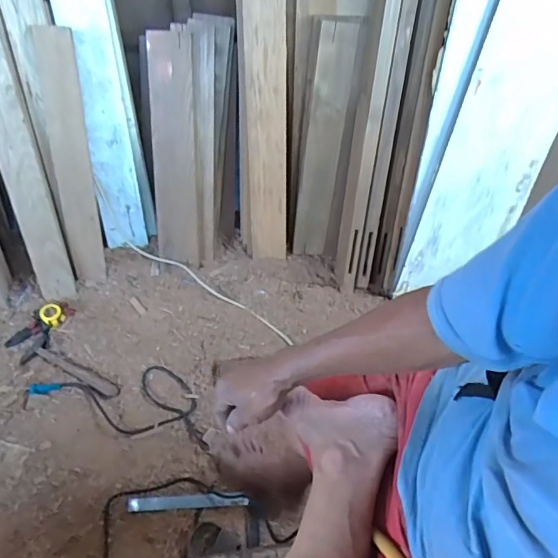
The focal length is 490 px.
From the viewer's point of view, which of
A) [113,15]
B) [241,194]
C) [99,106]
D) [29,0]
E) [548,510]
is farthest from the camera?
[241,194]

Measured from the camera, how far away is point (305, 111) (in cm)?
130.2

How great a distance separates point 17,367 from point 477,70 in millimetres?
1354

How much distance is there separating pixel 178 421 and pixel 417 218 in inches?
32.60

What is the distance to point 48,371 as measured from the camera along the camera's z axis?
50.92 inches

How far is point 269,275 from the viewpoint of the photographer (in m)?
1.516

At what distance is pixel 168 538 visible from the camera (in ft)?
3.635

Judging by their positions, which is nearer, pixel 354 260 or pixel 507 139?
pixel 507 139

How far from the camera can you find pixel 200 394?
1.285 meters

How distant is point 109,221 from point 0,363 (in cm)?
48.7

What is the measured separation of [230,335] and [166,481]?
1.314 feet

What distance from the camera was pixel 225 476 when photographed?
119.4cm

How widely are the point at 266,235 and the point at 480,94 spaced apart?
2.256ft

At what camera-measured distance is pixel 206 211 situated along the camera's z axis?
151.0 cm

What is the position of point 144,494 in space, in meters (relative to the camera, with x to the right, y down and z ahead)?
(-0.315, 0.503, 1.159)

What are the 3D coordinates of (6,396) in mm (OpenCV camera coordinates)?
(-696, 299, 1256)

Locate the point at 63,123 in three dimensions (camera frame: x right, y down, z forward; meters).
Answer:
(-0.548, -0.395, 1.233)

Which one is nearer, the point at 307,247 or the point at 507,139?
the point at 507,139

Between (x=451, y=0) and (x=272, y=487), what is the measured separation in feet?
3.920

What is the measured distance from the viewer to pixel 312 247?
5.117 ft

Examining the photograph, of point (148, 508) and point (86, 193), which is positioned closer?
point (148, 508)

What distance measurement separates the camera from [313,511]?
53.2cm

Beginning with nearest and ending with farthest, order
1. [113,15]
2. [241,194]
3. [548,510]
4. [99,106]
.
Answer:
[548,510], [113,15], [99,106], [241,194]
